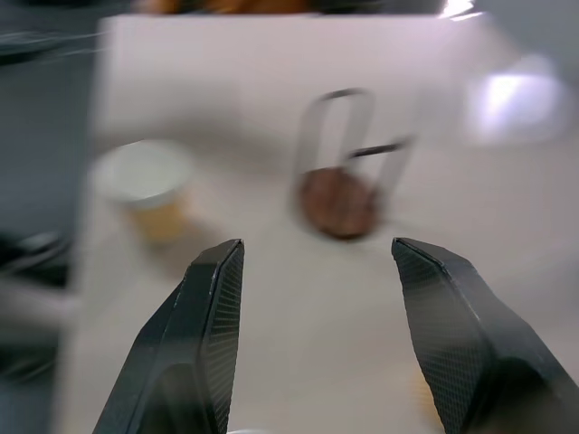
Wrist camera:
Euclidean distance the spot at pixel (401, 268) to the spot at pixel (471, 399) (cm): 3.8
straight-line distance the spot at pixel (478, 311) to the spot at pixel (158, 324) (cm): 5.8
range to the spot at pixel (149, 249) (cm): 34.9
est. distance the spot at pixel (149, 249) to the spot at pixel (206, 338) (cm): 30.9
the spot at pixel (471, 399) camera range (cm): 6.4
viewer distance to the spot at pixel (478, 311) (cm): 6.5
